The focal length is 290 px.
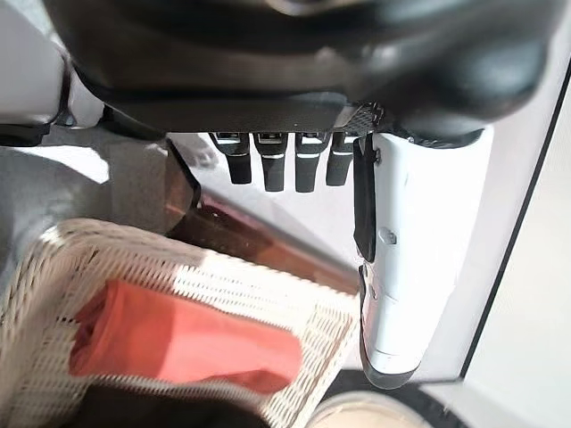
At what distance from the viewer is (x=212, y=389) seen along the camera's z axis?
33.0cm

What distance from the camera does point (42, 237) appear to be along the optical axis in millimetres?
175

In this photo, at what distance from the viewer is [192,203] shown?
0.27 m

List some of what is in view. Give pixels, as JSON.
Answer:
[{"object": "red cloth", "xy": [179, 339]}]

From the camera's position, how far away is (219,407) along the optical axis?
0.33 metres
